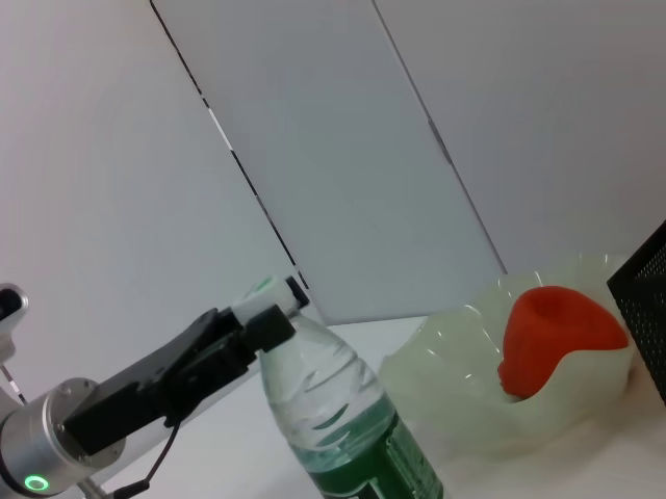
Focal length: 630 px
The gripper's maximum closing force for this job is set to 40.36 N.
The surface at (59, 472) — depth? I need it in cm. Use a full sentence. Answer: The surface at (59, 472) lies at roughly 35.1 centimeters from the camera.
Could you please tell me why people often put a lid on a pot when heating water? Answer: A lid keeps heat and steam in, so the water comes to the boil faster.
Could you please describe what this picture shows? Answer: A black robot gripper holds a clear bottle of green liquid over a white surface, with a red object in a pale, wavy-edged bowl and part of a black mesh object behind it.
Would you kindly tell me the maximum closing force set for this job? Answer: The maximum closing force is set to 40.36 N.
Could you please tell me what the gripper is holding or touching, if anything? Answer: The top of a bottle
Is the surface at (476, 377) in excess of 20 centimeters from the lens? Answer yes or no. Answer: yes
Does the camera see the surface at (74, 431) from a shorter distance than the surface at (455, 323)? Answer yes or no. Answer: yes
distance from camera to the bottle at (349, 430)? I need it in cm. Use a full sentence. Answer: The z-distance from the camera to the bottle at (349, 430) is 32.7 centimeters.
